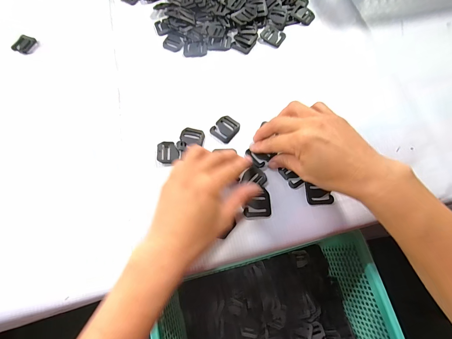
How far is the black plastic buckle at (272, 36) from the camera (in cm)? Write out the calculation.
Opposite edges: (262, 30), (282, 42)
Actual size ≈ 3.6 cm
Size in the image = √((282 - 262)² + (42 - 30)²) = 23 px
Focal length ≈ 250 px
Depth = focal length · actual size / size in the image = 250 · 3.6 / 23 = 39.1 cm
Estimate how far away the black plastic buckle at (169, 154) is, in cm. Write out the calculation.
Opposite edges: (156, 152), (179, 152)
Actual size ≈ 2.9 cm
Size in the image = 179 - 156 = 23 px
Depth = focal length · actual size / size in the image = 250 · 2.9 / 23 = 31.5 cm
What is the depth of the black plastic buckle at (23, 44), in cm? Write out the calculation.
Opposite edges: (31, 37), (18, 52)
Actual size ≈ 3.2 cm
Size in the image = √((31 - 18)² + (52 - 37)²) = 20 px
Depth = focal length · actual size / size in the image = 250 · 3.2 / 20 = 40.0 cm
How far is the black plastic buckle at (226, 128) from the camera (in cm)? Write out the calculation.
Opposite edges: (232, 118), (217, 138)
Actual size ≈ 3.3 cm
Size in the image = √((232 - 217)² + (138 - 118)²) = 25 px
Depth = focal length · actual size / size in the image = 250 · 3.3 / 25 = 33.0 cm
